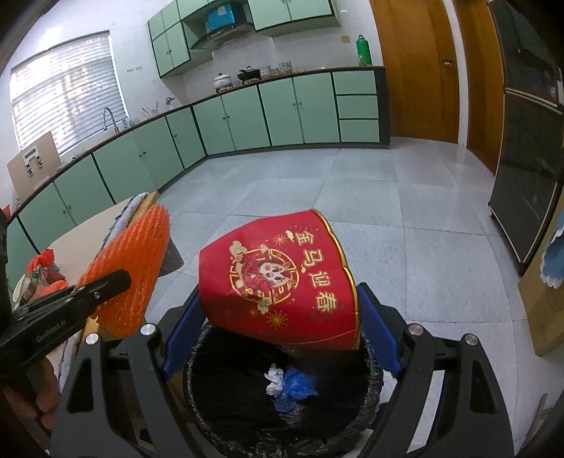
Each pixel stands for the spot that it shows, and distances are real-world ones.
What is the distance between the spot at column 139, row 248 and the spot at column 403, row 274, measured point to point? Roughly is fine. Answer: 0.8 m
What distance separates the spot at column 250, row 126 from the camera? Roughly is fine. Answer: 2.1 m
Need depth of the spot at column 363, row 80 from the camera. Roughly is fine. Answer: 1.4 m
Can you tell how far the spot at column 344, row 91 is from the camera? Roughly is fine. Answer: 1.5 m
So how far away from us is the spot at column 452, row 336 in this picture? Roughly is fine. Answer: 0.5 m
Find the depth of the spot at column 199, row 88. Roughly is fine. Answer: 2.4 m
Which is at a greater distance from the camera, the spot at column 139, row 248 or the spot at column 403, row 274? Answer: The spot at column 403, row 274
